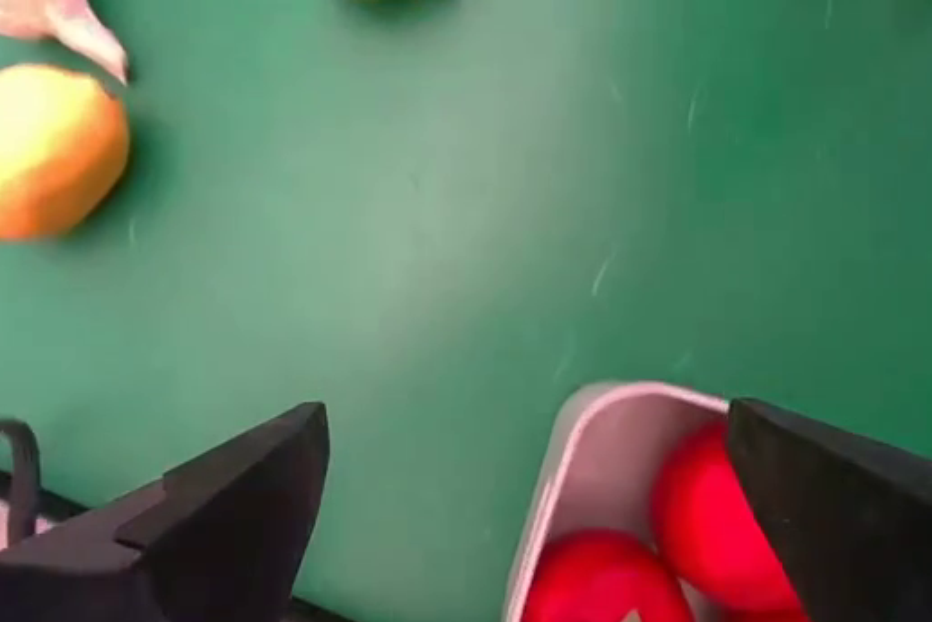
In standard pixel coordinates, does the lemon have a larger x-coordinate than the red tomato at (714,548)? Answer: no
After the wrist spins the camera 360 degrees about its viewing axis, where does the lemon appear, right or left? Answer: left
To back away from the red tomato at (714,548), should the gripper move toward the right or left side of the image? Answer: left
